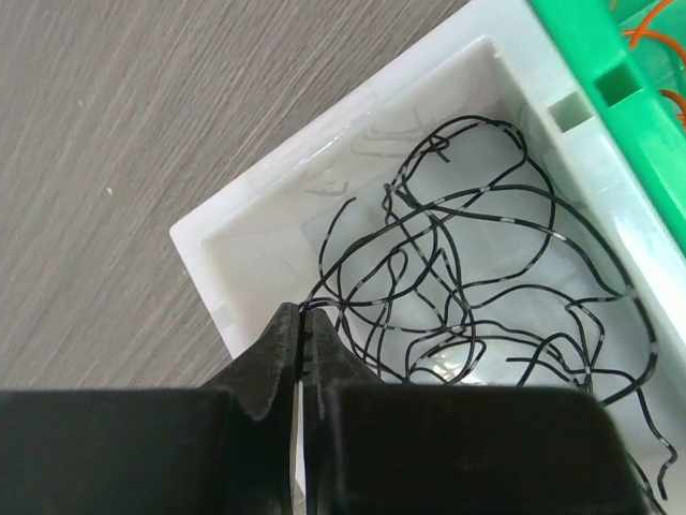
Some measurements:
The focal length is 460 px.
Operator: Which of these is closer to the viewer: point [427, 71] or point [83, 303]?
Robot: point [427, 71]
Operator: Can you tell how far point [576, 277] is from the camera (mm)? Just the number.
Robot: 181
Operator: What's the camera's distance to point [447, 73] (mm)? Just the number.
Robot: 117
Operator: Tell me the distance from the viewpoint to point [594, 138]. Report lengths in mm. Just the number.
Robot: 107
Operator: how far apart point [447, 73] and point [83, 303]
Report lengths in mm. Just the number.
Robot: 260
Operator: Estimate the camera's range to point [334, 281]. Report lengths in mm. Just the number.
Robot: 213
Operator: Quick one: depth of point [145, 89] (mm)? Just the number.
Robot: 242
